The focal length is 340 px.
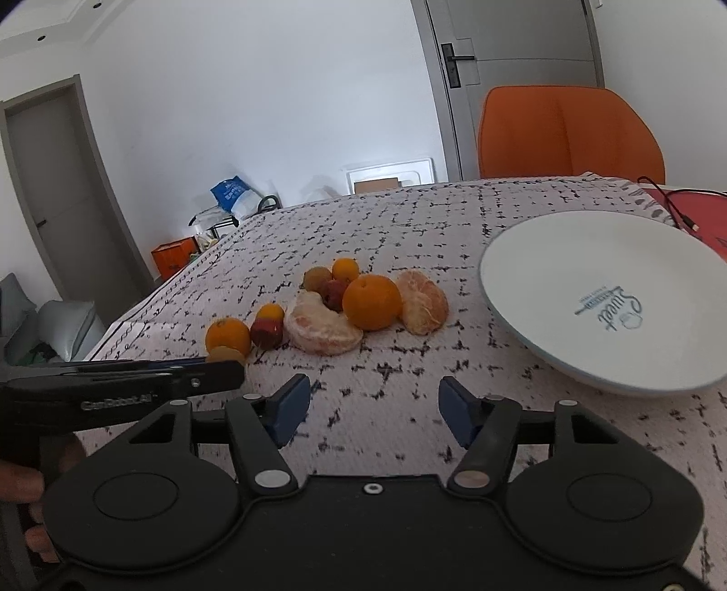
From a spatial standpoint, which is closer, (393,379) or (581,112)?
(393,379)

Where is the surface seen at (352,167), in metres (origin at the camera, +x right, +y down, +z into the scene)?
(-0.115, -0.717, 1.744)

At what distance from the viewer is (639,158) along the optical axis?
541 millimetres

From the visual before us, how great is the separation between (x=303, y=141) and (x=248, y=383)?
178.2 centimetres

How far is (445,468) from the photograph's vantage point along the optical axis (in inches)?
5.71

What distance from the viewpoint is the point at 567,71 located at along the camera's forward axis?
1.15 m

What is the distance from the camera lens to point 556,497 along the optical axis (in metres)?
0.05

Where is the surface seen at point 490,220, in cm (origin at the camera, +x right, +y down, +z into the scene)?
(12.8, -8.8, 35.3)

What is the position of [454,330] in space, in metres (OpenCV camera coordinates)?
(0.055, 0.020, 0.227)

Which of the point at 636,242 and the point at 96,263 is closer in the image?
the point at 636,242

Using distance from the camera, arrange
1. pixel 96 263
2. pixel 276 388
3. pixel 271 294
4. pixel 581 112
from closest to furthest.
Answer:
pixel 276 388 → pixel 271 294 → pixel 581 112 → pixel 96 263

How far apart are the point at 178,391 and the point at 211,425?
8.2 cm

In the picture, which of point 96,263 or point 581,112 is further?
point 96,263

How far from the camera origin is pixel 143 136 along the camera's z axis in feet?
6.03

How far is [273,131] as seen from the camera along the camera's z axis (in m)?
1.71

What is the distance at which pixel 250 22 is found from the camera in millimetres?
1312

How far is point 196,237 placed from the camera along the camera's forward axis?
6.599ft

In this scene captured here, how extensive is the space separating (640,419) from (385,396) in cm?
14.9

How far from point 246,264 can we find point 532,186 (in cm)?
41.1

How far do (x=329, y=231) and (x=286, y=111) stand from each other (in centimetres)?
157.5

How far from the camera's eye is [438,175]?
5.440 feet

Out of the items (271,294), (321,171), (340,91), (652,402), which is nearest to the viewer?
(652,402)

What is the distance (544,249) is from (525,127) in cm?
54.2
